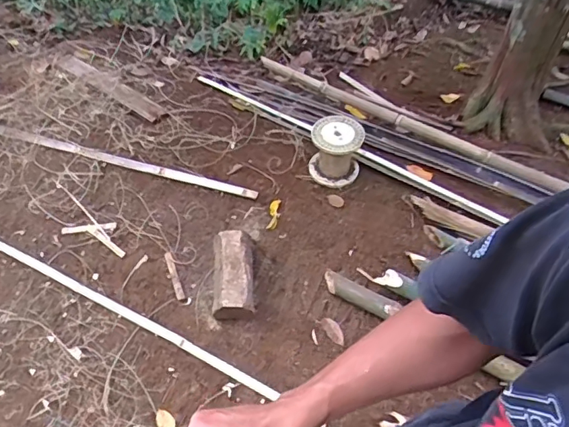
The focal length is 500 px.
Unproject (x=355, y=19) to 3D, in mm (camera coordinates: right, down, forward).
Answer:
(335, -924, 2381)

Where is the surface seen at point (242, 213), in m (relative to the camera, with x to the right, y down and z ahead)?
(-0.160, 0.001, 1.862)

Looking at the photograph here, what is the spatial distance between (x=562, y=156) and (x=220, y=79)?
4.815ft

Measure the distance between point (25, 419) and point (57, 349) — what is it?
21.5cm

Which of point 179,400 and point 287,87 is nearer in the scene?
point 179,400

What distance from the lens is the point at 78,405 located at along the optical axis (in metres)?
1.466

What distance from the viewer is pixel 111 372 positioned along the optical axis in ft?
4.983

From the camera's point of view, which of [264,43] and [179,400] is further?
[264,43]

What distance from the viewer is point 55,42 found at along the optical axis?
2561 mm

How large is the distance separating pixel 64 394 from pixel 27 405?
0.114 meters

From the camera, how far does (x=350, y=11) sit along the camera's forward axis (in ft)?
8.066

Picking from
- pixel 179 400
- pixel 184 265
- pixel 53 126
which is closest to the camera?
pixel 179 400

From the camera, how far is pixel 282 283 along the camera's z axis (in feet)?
5.558

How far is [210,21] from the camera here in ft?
8.320

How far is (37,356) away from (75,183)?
0.704 m

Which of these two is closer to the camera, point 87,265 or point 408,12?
point 87,265

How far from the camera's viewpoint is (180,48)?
2.527 m

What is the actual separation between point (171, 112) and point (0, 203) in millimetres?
796

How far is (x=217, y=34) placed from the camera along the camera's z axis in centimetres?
249.7

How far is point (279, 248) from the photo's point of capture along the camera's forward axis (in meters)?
1.770

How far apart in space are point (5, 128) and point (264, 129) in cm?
116.4

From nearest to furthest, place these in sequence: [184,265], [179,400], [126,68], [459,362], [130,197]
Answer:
1. [459,362]
2. [179,400]
3. [184,265]
4. [130,197]
5. [126,68]

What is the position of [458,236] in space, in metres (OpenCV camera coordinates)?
(0.584, 0.076, 1.697)
